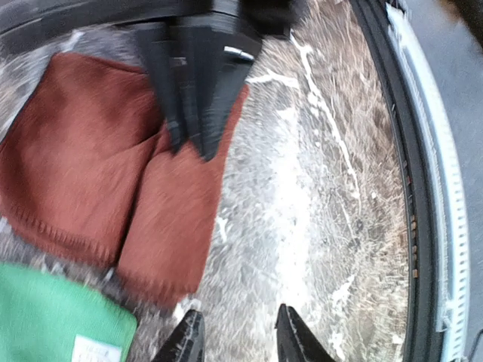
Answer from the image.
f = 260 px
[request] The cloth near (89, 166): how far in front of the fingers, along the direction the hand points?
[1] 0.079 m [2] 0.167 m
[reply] [1]
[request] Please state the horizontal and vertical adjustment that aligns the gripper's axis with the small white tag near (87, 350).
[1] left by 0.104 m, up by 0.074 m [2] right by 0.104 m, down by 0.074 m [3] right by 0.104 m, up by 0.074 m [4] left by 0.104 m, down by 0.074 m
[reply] [4]
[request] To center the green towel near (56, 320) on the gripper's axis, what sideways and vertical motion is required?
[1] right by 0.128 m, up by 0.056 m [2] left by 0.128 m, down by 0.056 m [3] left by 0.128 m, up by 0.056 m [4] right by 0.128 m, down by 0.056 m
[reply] [2]
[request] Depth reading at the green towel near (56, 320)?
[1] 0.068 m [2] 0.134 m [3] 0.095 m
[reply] [2]
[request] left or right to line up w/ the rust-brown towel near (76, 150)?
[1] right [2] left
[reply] [2]
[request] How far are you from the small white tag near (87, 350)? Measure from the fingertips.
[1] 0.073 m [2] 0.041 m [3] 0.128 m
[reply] [3]
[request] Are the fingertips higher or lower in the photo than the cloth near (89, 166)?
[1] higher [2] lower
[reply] [2]
